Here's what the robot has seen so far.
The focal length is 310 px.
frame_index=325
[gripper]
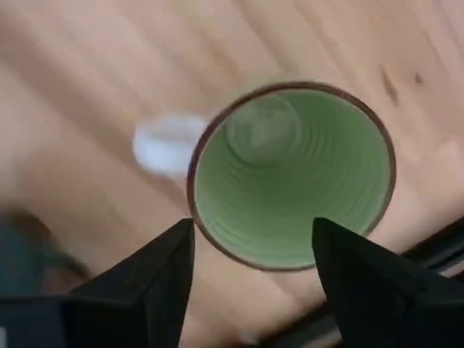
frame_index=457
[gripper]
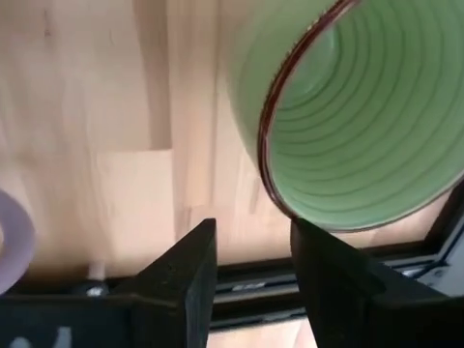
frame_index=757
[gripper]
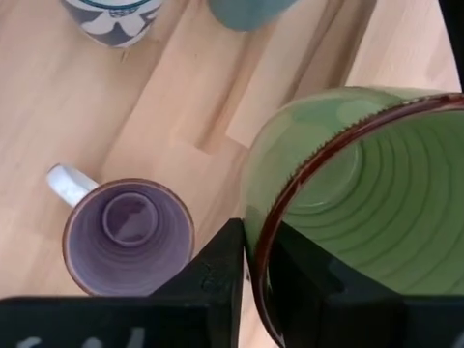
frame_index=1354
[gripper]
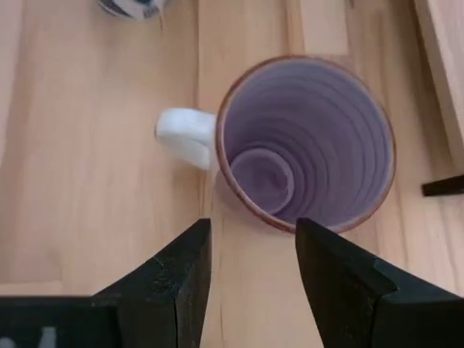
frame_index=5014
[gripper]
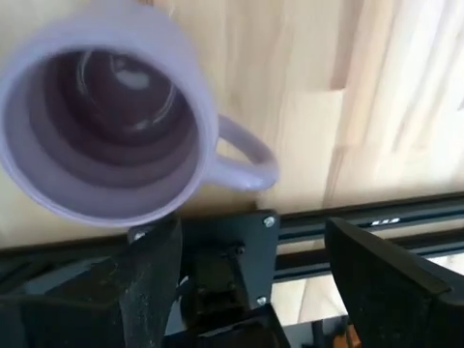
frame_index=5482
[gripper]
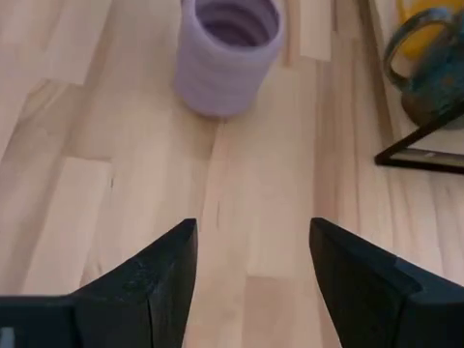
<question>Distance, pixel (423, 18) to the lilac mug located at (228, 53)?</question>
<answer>15.3 cm.</answer>
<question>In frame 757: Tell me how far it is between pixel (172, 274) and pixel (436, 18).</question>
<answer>40.2 cm.</answer>
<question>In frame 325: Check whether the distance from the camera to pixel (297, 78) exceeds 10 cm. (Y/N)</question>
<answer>Y.</answer>
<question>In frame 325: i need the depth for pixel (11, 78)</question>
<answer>21.4 cm.</answer>
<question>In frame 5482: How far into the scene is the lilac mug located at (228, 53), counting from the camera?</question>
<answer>24.8 cm.</answer>
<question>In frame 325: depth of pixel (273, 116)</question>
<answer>21.0 cm.</answer>
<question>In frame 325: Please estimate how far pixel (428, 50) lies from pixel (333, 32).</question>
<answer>6.6 cm.</answer>
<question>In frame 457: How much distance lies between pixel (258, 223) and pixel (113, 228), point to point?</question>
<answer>11.2 cm.</answer>
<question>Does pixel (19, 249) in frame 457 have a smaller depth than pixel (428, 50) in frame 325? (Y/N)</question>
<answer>Y.</answer>
